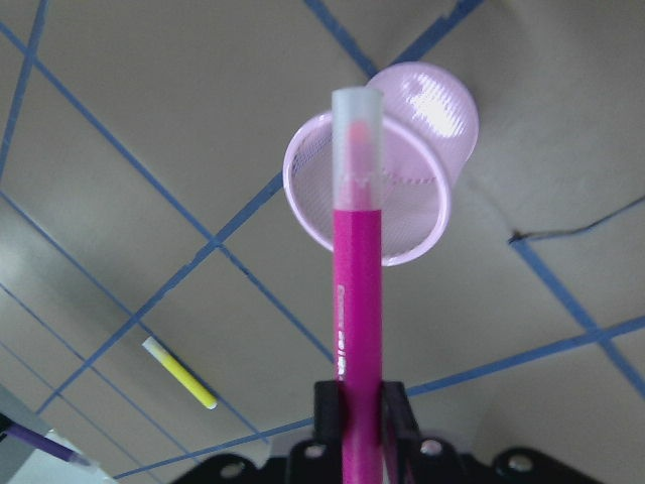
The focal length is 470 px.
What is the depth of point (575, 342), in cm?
35.1
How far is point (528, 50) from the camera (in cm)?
25.8
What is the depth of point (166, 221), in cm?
47.2
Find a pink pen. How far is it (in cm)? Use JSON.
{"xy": [357, 106], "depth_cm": 13.6}
